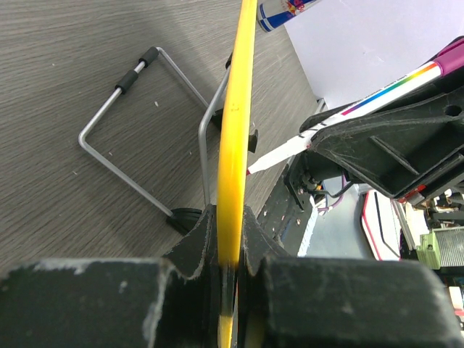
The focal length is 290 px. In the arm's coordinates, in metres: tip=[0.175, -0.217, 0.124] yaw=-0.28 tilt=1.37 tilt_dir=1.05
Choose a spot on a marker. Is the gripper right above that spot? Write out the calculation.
Marker: at (448, 61)
Spot straight below the gripper: (111, 236)
Gap right in the image ≈ 0.061 m
Gap up in the image ≈ 0.078 m
Image right, in the arm's axes = (cos(yaw), sin(yaw)) = (cos(-0.28), sin(-0.28)) = (0.961, -0.276)
Image up, in the arm's axes = (-sin(yaw), cos(yaw)) = (0.276, 0.961)
Move = gap right * image right + gap up * image up = 0.061 * (0.961, -0.276) + 0.078 * (0.276, 0.961) = (0.080, 0.058) m
Target = tip + move = (0.175, -0.217) + (0.080, 0.058) = (0.255, -0.159) m
Distance to move = sqrt(0.080^2 + 0.058^2) = 0.099 m
Lined up (within 0.02 m)? 0.099 >= 0.02, so no
